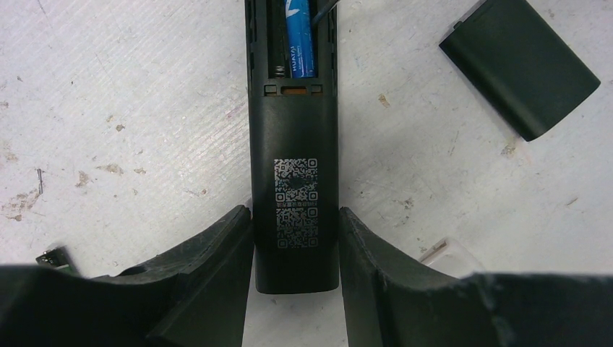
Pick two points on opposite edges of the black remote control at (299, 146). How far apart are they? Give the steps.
Real size ≈ 3.9 cm
Edges: (250, 147), (337, 146)
Size in pixels = √((337 - 250)² + (147 - 146)²) = 87 px
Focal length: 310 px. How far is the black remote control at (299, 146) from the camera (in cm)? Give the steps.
Depth = focal length · real size / size in pixels = 310 · 3.9 / 87 = 13.9 cm
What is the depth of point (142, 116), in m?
0.149
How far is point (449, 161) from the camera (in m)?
0.152
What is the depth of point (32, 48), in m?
0.145
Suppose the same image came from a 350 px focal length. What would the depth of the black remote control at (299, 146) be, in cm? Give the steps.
Depth = focal length · real size / size in pixels = 350 · 3.9 / 87 = 15.7 cm
